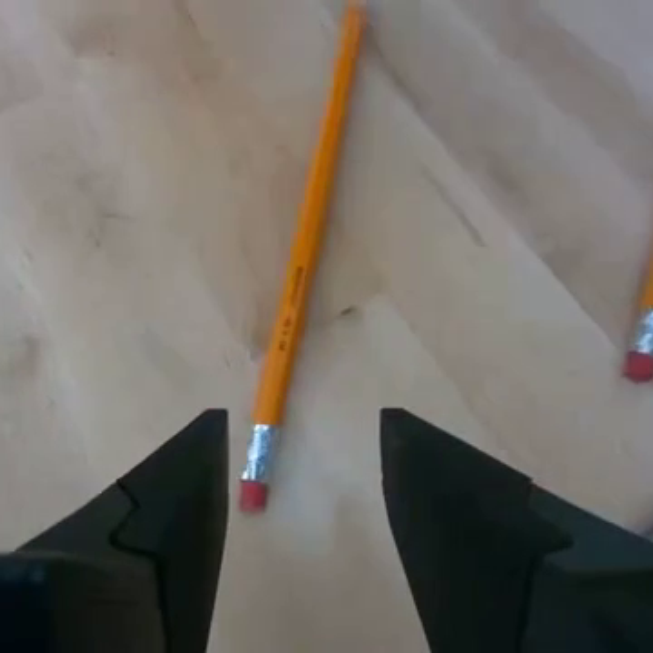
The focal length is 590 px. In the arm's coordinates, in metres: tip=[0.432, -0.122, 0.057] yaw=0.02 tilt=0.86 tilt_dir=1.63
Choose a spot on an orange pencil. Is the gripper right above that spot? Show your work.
Orange pencil: pixel (300, 254)
Going straight down, the gripper lands at: (300, 492)
Error right in the picture ≈ 0.002 m
Error up in the picture ≈ 0.066 m
Picture right, in the arm's axes = (cos(yaw), sin(yaw)) = (cos(0.02), sin(0.02)) = (1.000, 0.020)
Picture up, in the arm's axes = (-sin(yaw), cos(yaw)) = (-0.020, 1.000)
Move = error right * picture right + error up * picture up = 0.002 * (1.000, 0.020) + 0.066 * (-0.020, 1.000) = (0.001, 0.066) m
Target = tip + move = (0.432, -0.122) + (0.001, 0.066) = (0.433, -0.056) m
Length of the move = sqrt(0.001^2 + 0.066^2) = 0.066 m
Lined up (within 0.02 m)? 0.066 >= 0.02, so no
